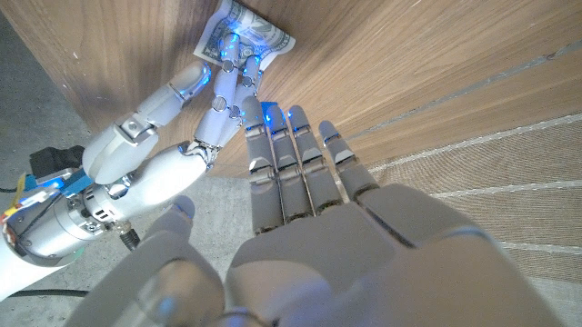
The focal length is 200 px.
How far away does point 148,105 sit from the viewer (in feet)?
0.532

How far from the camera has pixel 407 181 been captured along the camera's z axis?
582 mm

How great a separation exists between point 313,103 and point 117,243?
0.720m

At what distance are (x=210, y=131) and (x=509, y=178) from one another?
561mm

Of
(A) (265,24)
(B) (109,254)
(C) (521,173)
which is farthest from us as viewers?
(B) (109,254)

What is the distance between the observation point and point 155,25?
7.73 inches

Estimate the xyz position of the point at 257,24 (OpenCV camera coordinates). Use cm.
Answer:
(-2.7, -12.4, 19.1)

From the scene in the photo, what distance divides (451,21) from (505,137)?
363mm

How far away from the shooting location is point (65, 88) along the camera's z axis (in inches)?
12.16

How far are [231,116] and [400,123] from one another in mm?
351

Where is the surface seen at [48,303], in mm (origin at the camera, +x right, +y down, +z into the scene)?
(-665, 349, 571)

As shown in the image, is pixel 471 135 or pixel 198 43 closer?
pixel 198 43

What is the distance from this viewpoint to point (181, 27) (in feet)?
0.646

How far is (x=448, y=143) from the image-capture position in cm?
49.2

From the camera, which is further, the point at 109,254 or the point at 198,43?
the point at 109,254

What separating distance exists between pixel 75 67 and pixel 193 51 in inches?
6.76

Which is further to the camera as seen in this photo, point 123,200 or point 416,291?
point 123,200

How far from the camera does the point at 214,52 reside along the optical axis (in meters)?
0.226

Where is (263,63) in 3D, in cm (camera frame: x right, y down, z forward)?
(-2.8, -11.5, 24.2)

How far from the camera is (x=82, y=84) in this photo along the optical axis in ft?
0.975

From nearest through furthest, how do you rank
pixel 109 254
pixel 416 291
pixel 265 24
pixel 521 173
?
1. pixel 416 291
2. pixel 265 24
3. pixel 521 173
4. pixel 109 254

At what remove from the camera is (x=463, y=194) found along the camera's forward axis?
0.469 meters

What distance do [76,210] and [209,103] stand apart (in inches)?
8.10
